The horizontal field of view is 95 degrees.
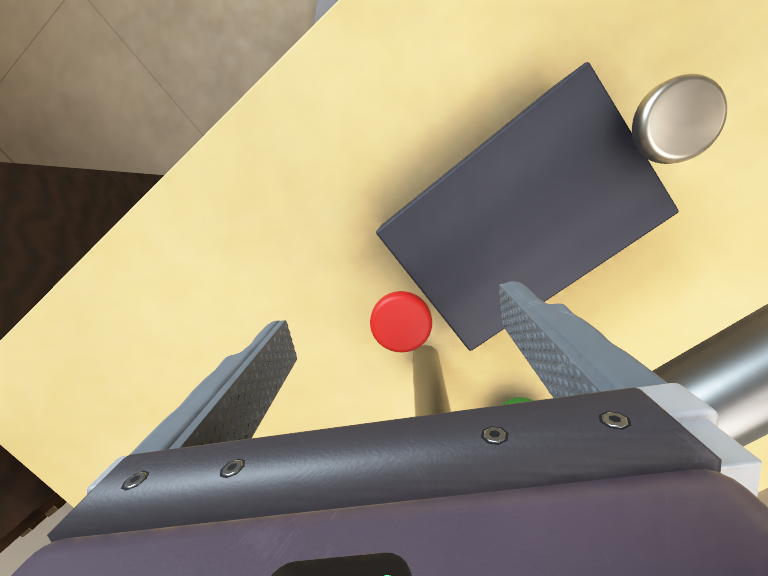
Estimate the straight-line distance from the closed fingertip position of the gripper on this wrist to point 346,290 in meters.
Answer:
0.122

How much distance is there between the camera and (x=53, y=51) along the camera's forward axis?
1.050m

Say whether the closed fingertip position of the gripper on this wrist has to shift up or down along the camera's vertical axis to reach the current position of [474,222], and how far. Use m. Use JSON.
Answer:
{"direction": "up", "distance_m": 0.061}

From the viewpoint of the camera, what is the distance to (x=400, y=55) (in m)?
0.252

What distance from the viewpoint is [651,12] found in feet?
0.777

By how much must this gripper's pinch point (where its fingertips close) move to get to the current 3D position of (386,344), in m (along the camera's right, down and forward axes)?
(-0.003, 0.018, 0.041)

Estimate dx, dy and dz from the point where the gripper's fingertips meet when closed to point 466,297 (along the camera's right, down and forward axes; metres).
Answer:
(0.052, -0.012, 0.059)

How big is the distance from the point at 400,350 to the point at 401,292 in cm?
3.8

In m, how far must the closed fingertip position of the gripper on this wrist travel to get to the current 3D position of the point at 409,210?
0.084

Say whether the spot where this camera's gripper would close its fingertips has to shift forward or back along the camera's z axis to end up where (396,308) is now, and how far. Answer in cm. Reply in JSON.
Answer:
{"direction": "forward", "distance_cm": 3.5}

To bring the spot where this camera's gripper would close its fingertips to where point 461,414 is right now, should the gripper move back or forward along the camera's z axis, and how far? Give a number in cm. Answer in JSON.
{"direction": "back", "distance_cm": 11.4}

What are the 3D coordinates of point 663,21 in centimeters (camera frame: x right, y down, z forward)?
(18.9, -18.0, 23.8)

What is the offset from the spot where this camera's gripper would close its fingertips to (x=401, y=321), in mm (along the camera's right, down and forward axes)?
(6, 3, 37)

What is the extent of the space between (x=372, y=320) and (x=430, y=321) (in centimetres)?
3.7

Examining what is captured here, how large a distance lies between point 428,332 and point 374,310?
1.45 inches

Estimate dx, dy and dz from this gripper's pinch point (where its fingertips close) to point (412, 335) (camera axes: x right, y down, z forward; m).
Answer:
(0.013, 0.012, 0.039)

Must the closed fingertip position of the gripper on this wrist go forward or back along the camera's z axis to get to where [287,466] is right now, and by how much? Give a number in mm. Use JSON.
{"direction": "back", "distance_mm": 119}

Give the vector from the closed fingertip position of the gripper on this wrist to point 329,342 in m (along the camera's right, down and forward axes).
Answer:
(-0.053, 0.030, 0.128)

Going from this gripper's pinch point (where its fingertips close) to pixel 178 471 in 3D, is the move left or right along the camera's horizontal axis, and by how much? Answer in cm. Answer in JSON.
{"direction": "left", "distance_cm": 4.6}

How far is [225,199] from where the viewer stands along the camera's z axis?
28.6 centimetres
